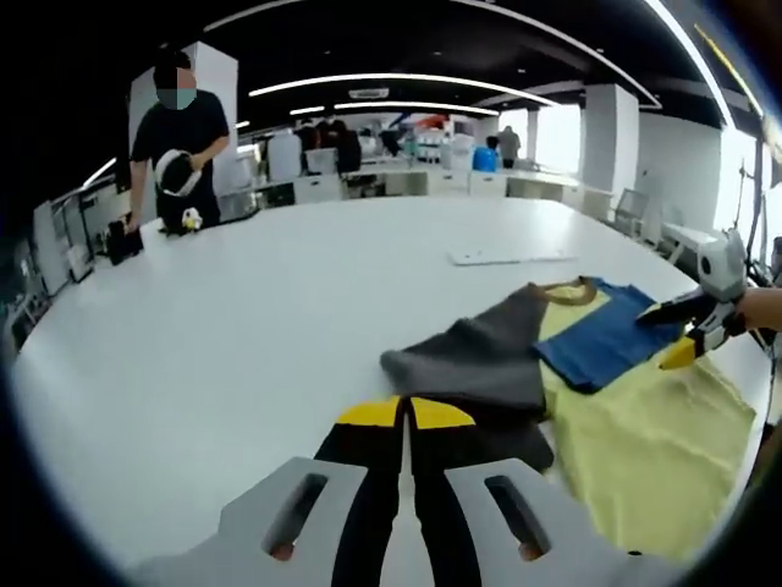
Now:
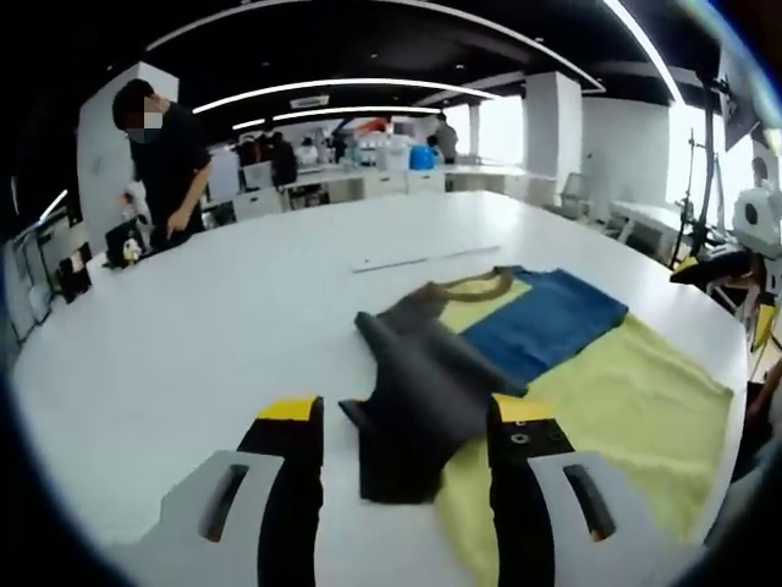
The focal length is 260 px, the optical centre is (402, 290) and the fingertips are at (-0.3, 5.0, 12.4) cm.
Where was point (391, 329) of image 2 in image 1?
[500, 324]
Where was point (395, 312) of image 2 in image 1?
[504, 307]
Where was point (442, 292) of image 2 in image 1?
[543, 294]
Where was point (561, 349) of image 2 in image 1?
[640, 353]
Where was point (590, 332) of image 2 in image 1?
[658, 342]
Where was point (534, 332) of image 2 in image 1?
[618, 337]
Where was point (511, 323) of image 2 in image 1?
[603, 327]
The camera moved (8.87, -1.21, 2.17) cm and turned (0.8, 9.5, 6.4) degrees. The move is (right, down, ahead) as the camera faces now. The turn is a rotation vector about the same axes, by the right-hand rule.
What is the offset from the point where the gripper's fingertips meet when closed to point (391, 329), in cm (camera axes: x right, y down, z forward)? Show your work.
In image 1: (500, 324)
Lens distortion: too large to triangulate
Depth by eye ~ 26.4 cm
Right of the camera = (x - centre x) * depth / focal length = (391 - 402) * 26.4 / 260 = -1.1 cm
Down from the camera = (y - centre y) * depth / focal length = (329 - 290) * 26.4 / 260 = 4.0 cm
Offset = (right, down, depth) - fingertips = (-1.1, 4.0, 26.4) - (-0.3, 5.0, 12.4) = (-0.8, -1.0, 14.0) cm
Would closing now pinch that exact spot? no
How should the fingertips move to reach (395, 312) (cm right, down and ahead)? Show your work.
In image 1: (504, 307)
Lens distortion: too large to triangulate
Depth by eye ~ 30.1 cm
Right of the camera = (x - centre x) * depth / focal length = (395 - 402) * 30.1 / 260 = -0.8 cm
Down from the camera = (y - centre y) * depth / focal length = (312 - 290) * 30.1 / 260 = 2.5 cm
Offset = (right, down, depth) - fingertips = (-0.8, 2.5, 30.1) - (-0.3, 5.0, 12.4) = (-0.5, -2.5, 17.7) cm
Would closing now pinch that exact spot? no
